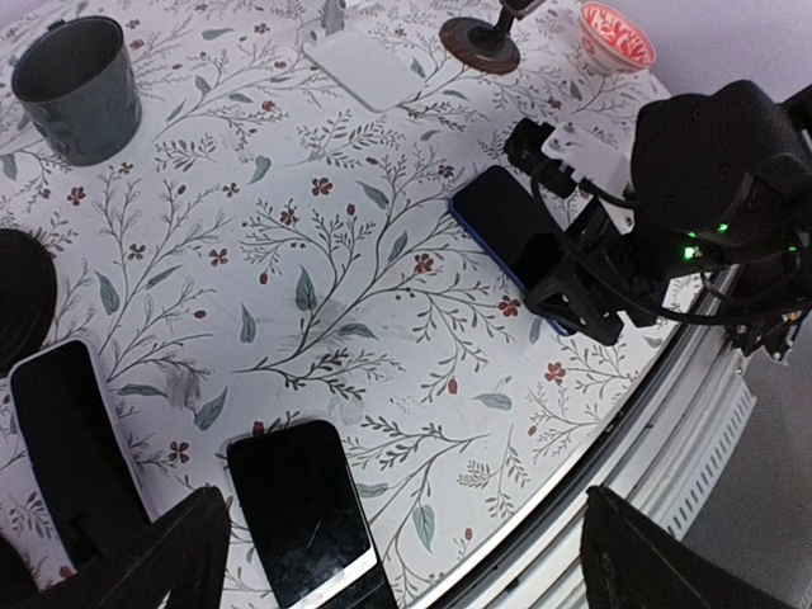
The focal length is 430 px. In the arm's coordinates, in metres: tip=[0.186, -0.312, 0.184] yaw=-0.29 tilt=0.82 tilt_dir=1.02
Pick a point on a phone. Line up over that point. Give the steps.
Phone: pixel (300, 501)
Where the gripper would land: (330, 471)
Gap right in the picture: about -0.018 m
Gap up in the picture: about -0.019 m
Picture right, in the arm's axes = (cos(yaw), sin(yaw)) = (cos(-0.29), sin(-0.29)) = (0.958, -0.286)
Picture up, in the arm's axes = (-sin(yaw), cos(yaw)) = (0.286, 0.958)
Move = gap right * picture right + gap up * picture up = -0.018 * (0.958, -0.286) + (-0.019) * (0.286, 0.958) = (-0.023, -0.013) m
New position = tip + move = (0.186, -0.312) + (-0.023, -0.013) = (0.163, -0.325) m
Length of the move = sqrt((-0.023)^2 + (-0.013)^2) = 0.026 m
Lined up before moving (within 0.02 m)? 0.026 >= 0.02, so no
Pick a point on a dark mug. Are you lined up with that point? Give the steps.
Dark mug: pixel (71, 81)
Where the gripper would land: (330, 471)
Gap right in the picture: about -0.238 m
Gap up in the picture: about 0.265 m
Picture right, in the arm's axes = (cos(yaw), sin(yaw)) = (cos(-0.29), sin(-0.29)) = (0.958, -0.286)
Picture up, in the arm's axes = (-sin(yaw), cos(yaw)) = (0.286, 0.958)
Move = gap right * picture right + gap up * picture up = -0.238 * (0.958, -0.286) + 0.265 * (0.286, 0.958) = (-0.152, 0.322) m
New position = tip + move = (0.186, -0.312) + (-0.152, 0.322) = (0.034, 0.010) m
Length of the move = sqrt((-0.152)^2 + 0.322^2) = 0.356 m
Lined up (within 0.02 m)? 0.356 >= 0.02, so no
